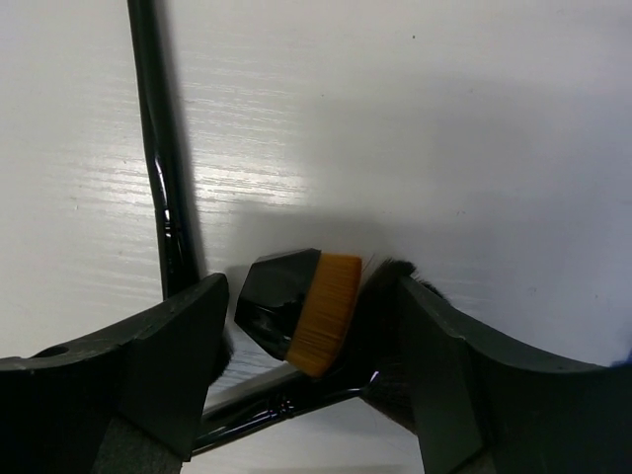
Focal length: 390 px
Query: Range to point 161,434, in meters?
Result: 0.091
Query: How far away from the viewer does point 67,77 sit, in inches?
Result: 5.5
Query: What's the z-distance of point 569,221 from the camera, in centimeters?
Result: 14.7
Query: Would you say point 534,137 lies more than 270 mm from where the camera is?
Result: No.
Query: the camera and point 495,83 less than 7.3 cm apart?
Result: No.
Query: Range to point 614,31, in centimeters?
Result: 13.6
